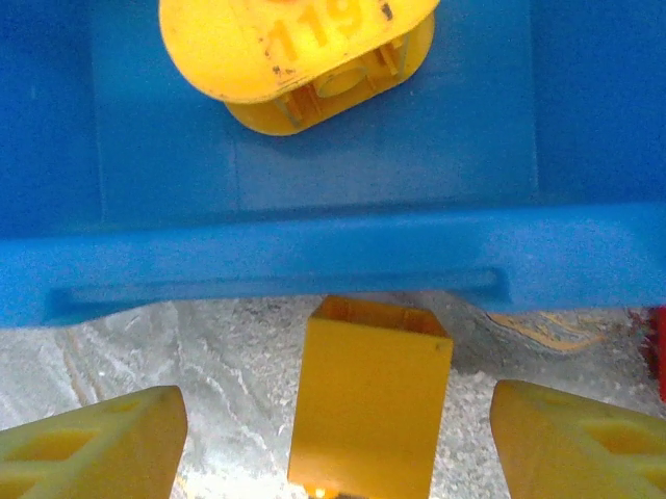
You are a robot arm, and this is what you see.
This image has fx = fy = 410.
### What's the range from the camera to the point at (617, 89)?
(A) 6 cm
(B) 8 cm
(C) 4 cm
B

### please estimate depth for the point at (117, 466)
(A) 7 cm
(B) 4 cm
A

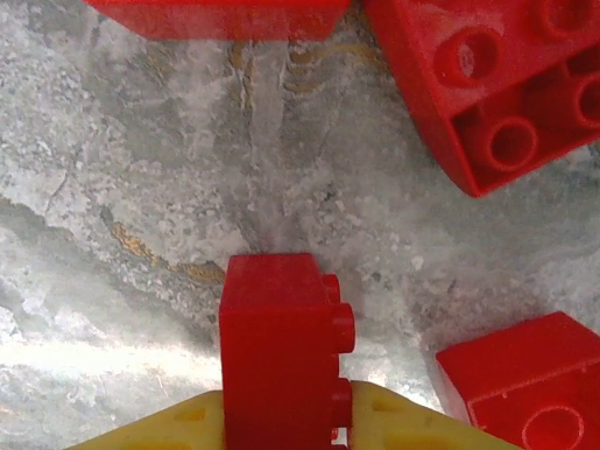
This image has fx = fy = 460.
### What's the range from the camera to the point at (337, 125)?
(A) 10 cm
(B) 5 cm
A

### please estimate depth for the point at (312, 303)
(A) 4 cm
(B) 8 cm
B

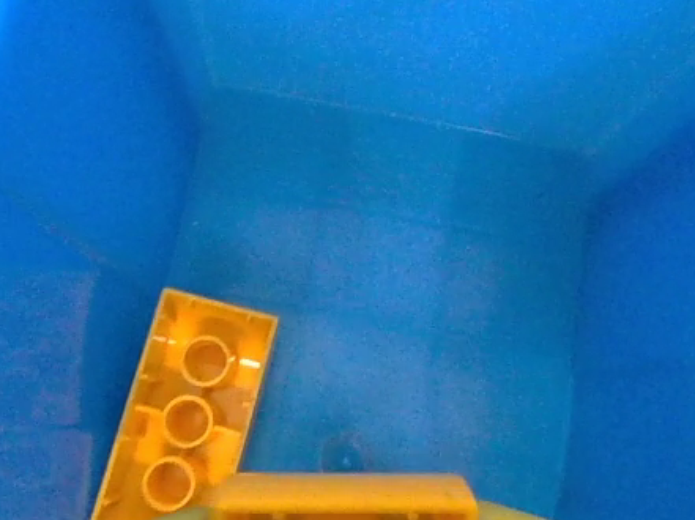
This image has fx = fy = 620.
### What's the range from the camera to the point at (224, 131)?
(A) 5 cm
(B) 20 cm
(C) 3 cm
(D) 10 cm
B

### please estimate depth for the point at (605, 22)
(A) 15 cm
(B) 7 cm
A

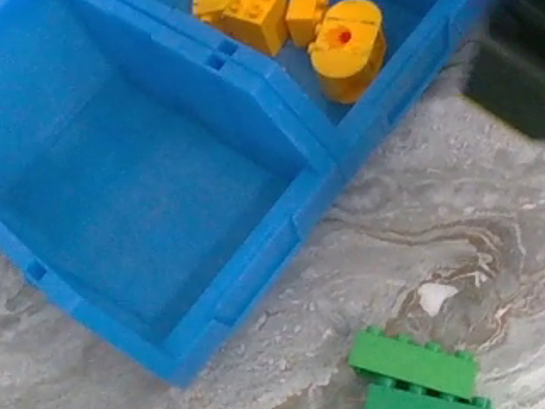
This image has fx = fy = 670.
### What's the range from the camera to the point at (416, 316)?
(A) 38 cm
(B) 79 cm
A

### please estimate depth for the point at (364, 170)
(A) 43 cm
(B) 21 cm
A

